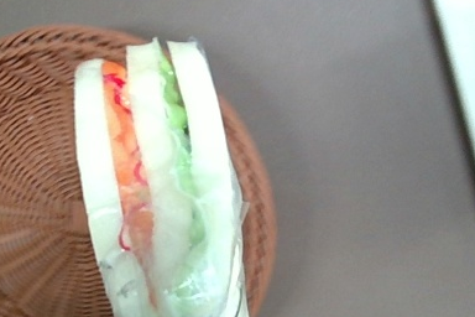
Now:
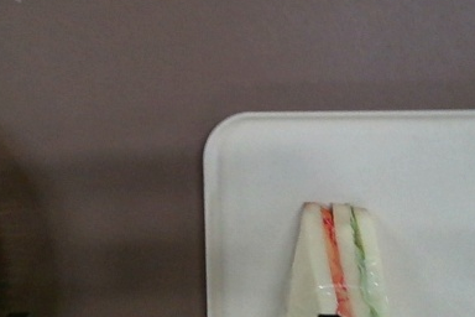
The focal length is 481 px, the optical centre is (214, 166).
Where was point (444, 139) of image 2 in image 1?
out of view
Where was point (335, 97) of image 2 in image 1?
out of view
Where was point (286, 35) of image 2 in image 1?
out of view
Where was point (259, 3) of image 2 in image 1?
out of view
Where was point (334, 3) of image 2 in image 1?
out of view
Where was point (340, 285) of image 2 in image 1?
out of view
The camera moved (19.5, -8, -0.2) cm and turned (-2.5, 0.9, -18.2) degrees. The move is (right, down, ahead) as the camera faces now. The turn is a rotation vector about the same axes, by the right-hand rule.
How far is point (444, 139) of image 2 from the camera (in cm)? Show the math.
In image 1: out of view, so can't triangulate
Estimated depth ≈ 33.1 cm
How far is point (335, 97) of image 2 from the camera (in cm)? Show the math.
In image 1: out of view, so can't triangulate
Estimated depth ≈ 33.6 cm
